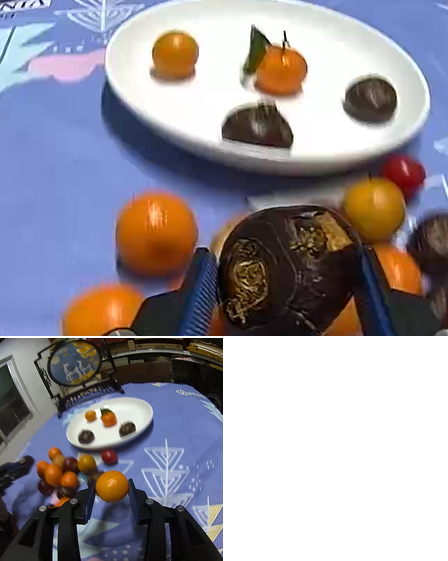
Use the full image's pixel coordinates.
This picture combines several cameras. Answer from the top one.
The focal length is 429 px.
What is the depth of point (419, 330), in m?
0.080
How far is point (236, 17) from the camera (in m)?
0.419
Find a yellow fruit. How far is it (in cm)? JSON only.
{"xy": [374, 208], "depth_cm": 23.1}
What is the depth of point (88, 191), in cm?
24.1
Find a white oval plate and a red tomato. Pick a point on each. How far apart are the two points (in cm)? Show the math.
White oval plate: at (360, 31), depth: about 41.2 cm
Red tomato: at (403, 171), depth: about 26.8 cm
Offset across the image: about 13.4 cm
Depth offset = 41.2 - 26.8 = 14.4 cm
Total distance = sqrt(offset across the image^2 + depth offset^2) = sqrt(13.4^2 + 14.4^2) = 19.7 cm
